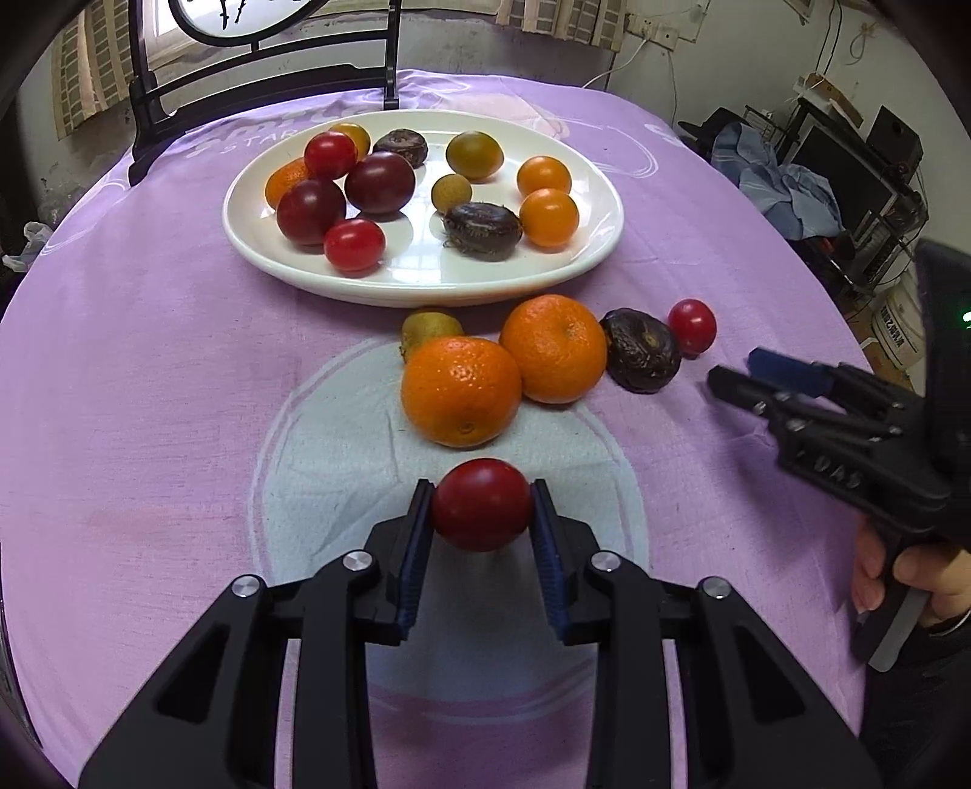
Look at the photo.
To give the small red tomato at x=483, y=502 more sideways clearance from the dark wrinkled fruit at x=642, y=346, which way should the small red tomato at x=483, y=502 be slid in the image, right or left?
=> left
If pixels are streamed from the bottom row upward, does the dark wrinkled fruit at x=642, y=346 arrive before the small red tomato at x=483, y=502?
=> no
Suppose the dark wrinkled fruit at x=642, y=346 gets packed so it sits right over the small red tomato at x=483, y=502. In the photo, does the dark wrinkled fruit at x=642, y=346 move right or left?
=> left
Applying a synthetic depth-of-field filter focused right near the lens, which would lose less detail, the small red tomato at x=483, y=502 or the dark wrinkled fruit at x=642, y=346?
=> the small red tomato
